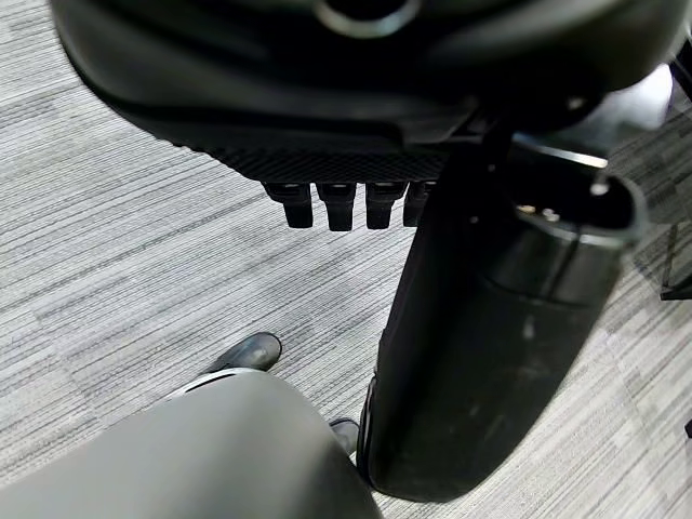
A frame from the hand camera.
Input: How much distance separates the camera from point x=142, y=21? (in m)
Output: 0.042 meters
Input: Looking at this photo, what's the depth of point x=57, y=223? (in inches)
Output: 20.4 inches
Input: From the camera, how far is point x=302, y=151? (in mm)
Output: 69 millimeters
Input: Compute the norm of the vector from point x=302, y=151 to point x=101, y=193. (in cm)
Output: 63.8 centimeters
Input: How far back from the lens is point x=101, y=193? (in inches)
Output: 21.2 inches
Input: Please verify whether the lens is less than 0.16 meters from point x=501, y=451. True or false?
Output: True
